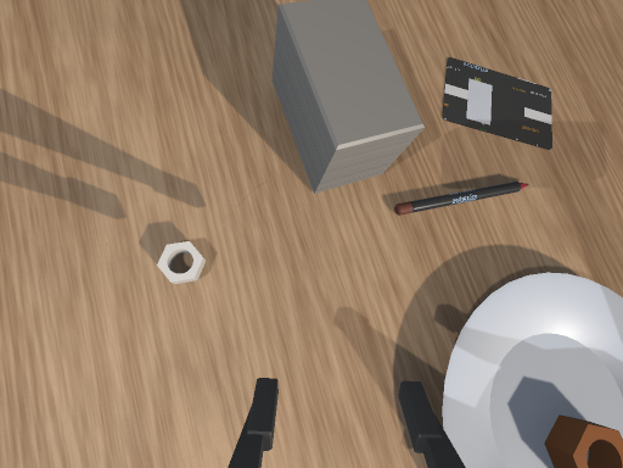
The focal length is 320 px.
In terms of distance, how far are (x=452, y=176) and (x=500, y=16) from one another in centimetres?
15.3

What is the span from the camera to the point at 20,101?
17.8 centimetres

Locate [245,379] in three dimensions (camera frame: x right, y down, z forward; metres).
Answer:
(-0.034, 0.074, 0.164)

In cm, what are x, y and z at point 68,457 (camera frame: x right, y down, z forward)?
(-10.8, 9.9, 14.4)

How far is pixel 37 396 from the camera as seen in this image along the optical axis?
148 mm

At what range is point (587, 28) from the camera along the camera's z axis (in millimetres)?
273

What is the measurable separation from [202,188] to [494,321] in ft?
0.591

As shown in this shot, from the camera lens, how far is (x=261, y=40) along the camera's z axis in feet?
0.702

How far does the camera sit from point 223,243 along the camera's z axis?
0.178m

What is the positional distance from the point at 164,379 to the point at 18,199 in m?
0.119

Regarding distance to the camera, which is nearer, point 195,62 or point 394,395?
point 394,395

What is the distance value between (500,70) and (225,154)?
215 mm

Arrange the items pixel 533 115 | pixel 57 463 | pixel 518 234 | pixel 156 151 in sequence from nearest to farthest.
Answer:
pixel 57 463 < pixel 156 151 < pixel 518 234 < pixel 533 115

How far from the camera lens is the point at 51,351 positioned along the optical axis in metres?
0.153

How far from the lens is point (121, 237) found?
17.0 centimetres

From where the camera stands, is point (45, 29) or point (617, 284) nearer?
point (45, 29)

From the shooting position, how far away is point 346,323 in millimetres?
179
